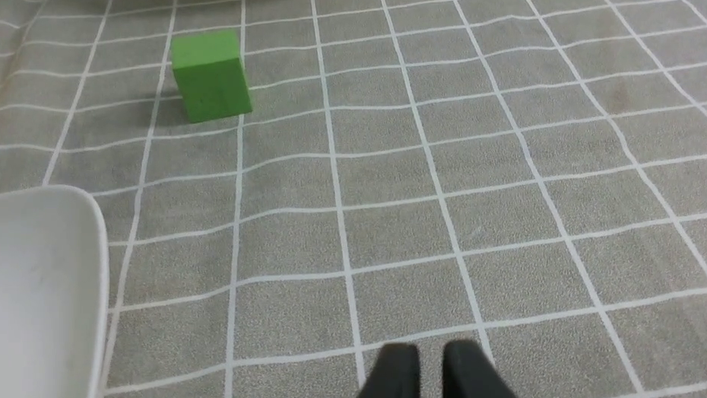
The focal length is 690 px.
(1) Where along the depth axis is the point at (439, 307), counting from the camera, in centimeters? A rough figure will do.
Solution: 28 cm or so.
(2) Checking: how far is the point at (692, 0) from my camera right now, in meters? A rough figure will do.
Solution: I'd say 0.45 m.
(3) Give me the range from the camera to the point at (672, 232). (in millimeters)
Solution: Around 293 mm.
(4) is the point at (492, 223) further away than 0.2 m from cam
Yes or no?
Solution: Yes.
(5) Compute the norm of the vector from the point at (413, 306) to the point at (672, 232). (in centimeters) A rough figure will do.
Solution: Around 12 cm, point to point.
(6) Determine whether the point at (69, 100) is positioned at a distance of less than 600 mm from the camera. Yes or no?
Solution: Yes.
